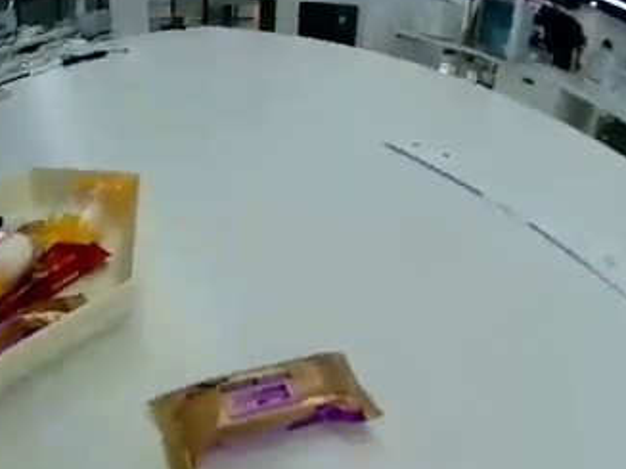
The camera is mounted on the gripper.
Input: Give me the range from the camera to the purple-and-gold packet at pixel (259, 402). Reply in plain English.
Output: Maybe 13.9 cm.
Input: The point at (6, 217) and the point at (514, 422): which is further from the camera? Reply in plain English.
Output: The point at (6, 217), by depth.
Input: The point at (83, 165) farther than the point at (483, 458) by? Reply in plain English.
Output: About 20.5 cm.
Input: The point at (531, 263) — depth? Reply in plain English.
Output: About 26.7 cm.
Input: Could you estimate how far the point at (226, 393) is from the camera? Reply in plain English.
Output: Depth: 14.2 cm.
